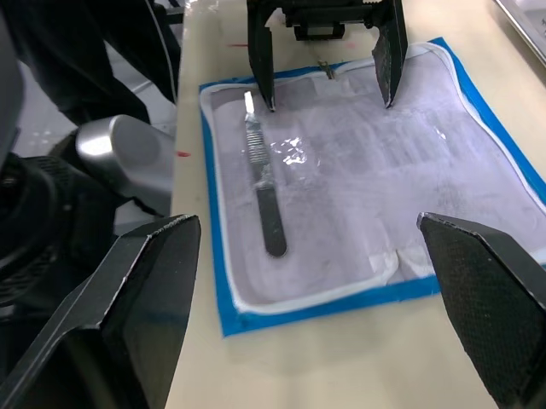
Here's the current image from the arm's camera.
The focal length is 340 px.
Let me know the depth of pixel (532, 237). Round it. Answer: 16 centimetres
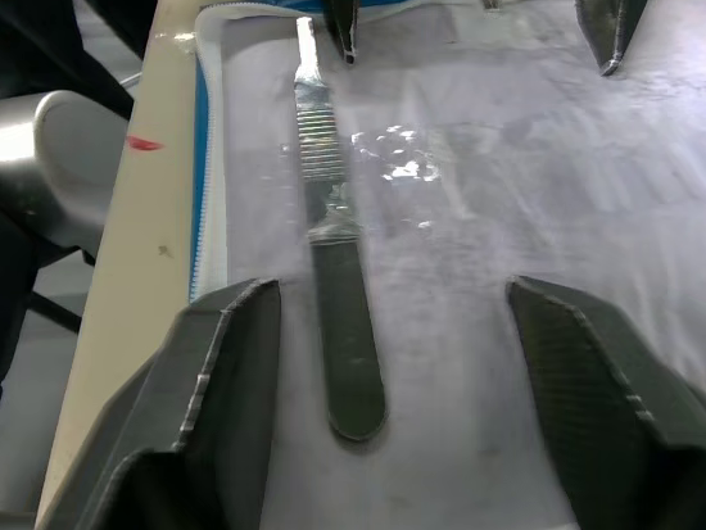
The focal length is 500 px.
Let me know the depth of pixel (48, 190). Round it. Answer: 26 centimetres
